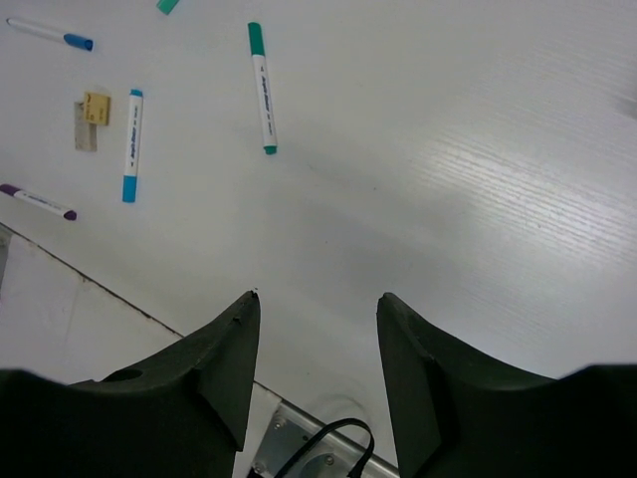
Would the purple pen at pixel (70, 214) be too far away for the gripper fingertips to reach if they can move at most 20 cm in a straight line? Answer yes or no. yes
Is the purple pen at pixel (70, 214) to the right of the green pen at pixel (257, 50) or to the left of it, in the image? left
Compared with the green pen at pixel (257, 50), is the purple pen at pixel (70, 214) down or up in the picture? down
